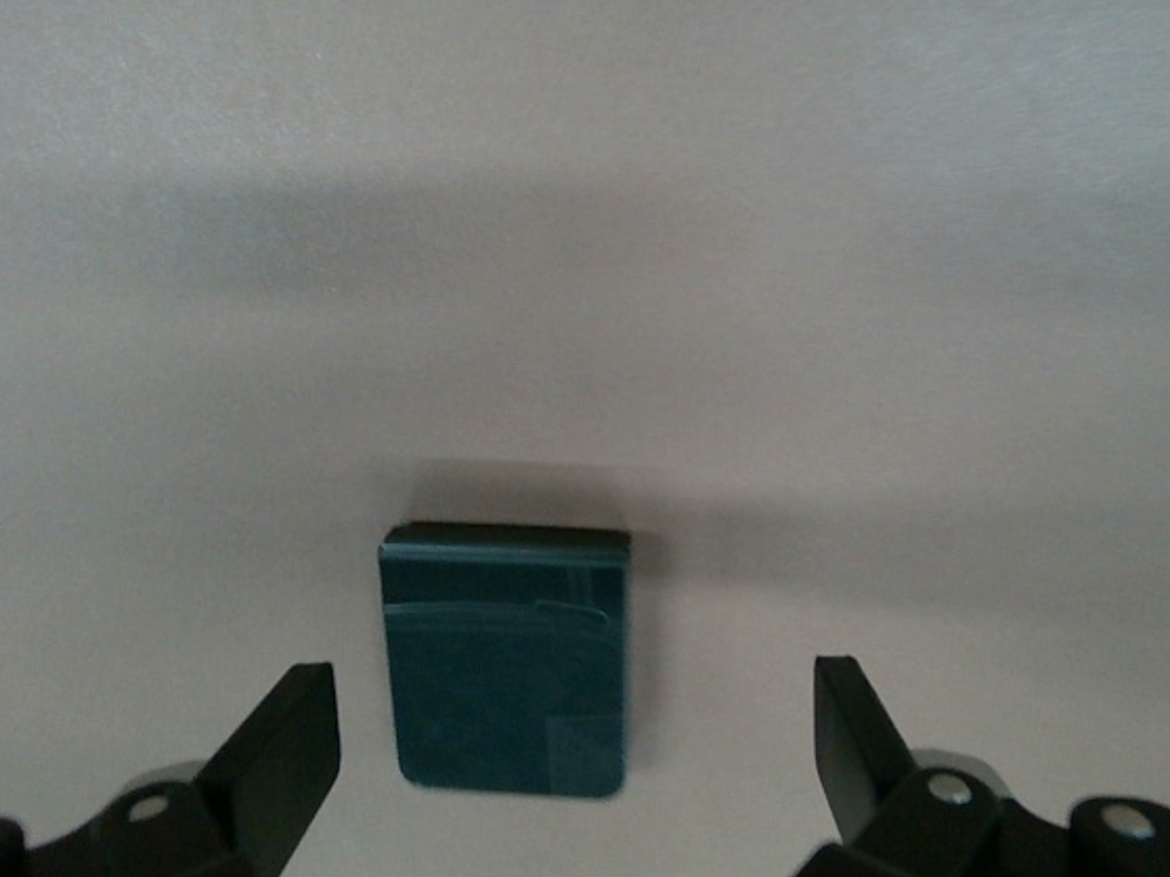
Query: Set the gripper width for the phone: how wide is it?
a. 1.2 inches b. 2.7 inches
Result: b.
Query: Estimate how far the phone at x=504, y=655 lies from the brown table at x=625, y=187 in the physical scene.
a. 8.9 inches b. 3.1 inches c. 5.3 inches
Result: c.
